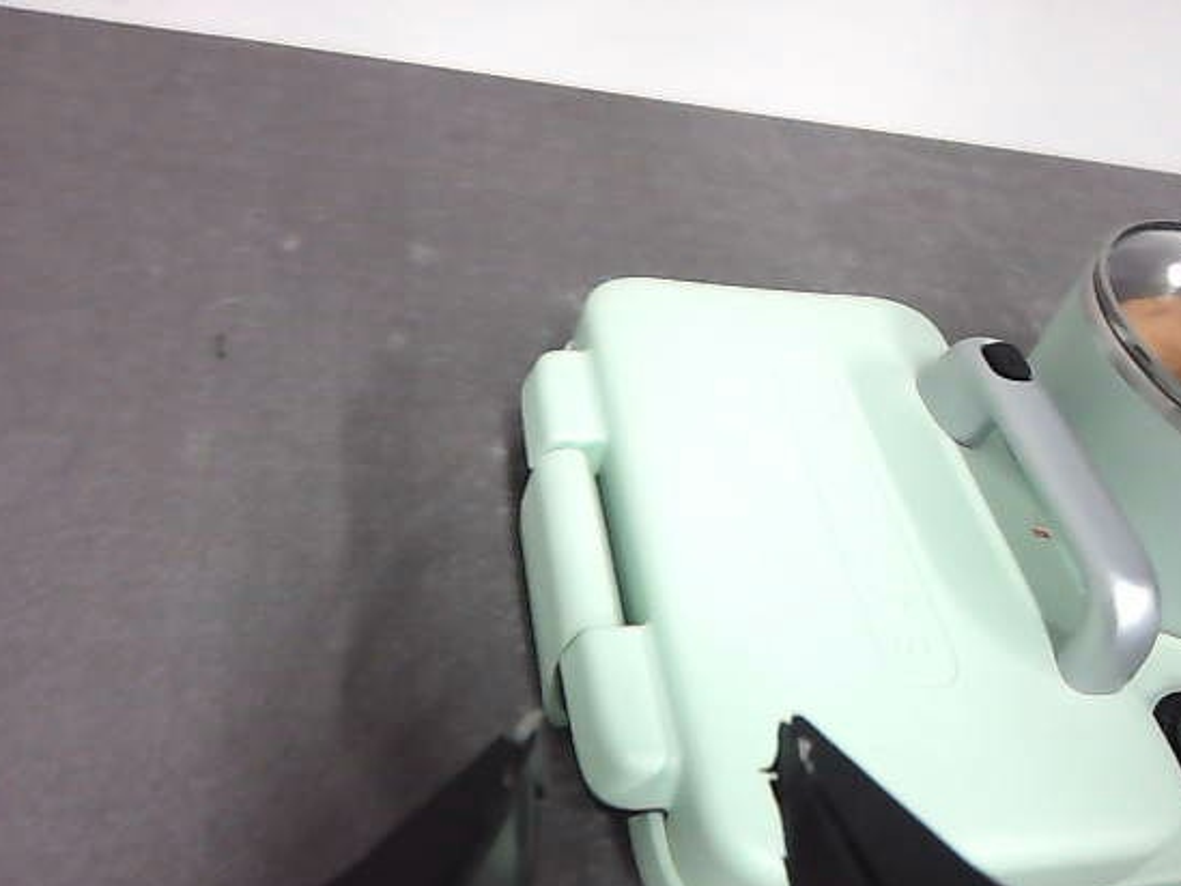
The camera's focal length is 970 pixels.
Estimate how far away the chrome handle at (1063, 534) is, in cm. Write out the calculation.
True size: about 13.5 cm
Edges: (965, 341), (1133, 671)
Size in pixels = sqrt((1133 - 965)^2 + (671 - 341)^2) = 370 px
Distance from the camera = focal length * true size / size in pixels = 970 * 13.5 / 370 = 35.4 cm
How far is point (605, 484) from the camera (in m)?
0.344
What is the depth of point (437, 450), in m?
0.430
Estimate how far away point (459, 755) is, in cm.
34.4
